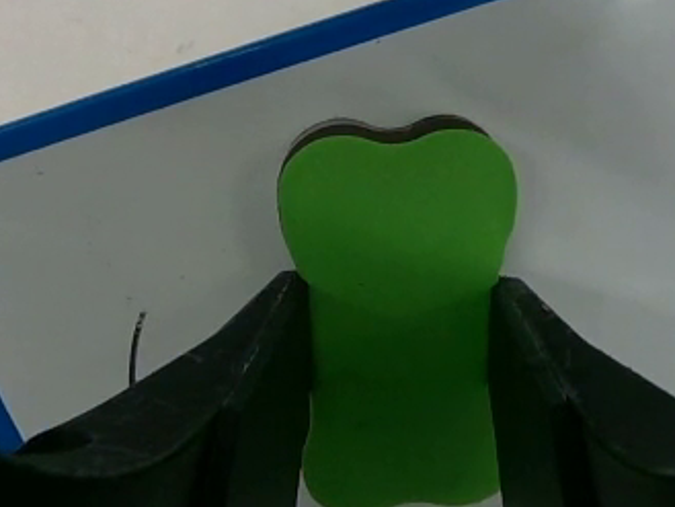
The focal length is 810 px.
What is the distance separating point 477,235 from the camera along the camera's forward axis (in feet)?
0.44

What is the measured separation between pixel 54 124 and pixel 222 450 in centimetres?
9.2

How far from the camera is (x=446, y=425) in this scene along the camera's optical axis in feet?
0.47

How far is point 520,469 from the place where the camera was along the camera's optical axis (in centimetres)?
10.4

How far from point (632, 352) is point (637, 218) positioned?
0.103ft

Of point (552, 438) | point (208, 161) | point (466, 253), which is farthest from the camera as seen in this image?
point (208, 161)

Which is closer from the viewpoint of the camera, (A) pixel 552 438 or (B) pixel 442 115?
(A) pixel 552 438

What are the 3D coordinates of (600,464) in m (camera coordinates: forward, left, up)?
(0.065, -0.021, -0.017)

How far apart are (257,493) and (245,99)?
0.262ft

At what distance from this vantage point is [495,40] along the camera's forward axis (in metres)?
0.15

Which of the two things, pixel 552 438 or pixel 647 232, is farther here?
pixel 647 232

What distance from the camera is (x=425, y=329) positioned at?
0.14 m

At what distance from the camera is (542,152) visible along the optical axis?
15.9 cm

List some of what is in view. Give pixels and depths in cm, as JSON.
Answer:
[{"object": "green eraser", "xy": [396, 204], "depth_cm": 13.4}]

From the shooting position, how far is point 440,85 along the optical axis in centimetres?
15.4

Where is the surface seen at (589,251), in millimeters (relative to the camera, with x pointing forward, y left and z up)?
(166, -53, 0)

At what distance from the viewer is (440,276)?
0.449 feet

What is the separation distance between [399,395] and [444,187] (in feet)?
0.12
